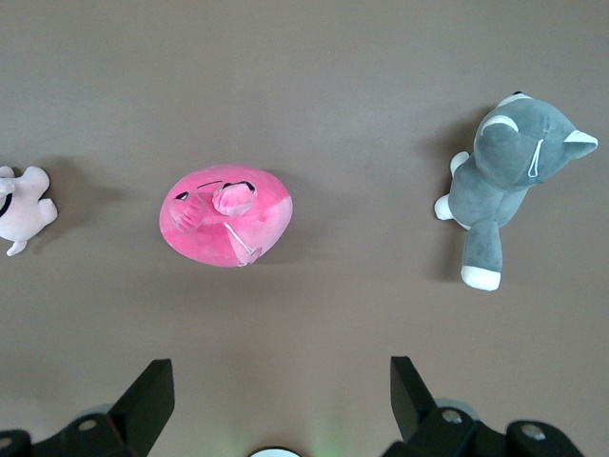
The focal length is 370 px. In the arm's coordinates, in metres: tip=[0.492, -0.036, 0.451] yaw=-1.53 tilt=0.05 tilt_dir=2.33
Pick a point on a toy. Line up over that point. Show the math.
Toy: at (225, 213)
Where the gripper would land: (308, 224)
Offset right in the image ≈ -0.092 m
Offset up in the image ≈ 0.039 m
Image right, in the arm's axes = (cos(yaw), sin(yaw)) = (cos(-1.53), sin(-1.53)) = (0.041, -0.999)
Image up, in the arm's axes = (-sin(yaw), cos(yaw)) = (0.999, 0.041)
Move = offset right × image right + offset up × image up = -0.092 × (0.041, -0.999) + 0.039 × (0.999, 0.041) = (0.035, 0.094) m
Target = tip + move = (0.492, -0.036) + (0.035, 0.094) = (0.527, 0.058) m
Length of the move = √(0.035² + 0.094²) = 0.100 m
Lined up before moving (within 0.02 m)? 0.100 ≥ 0.02, so no
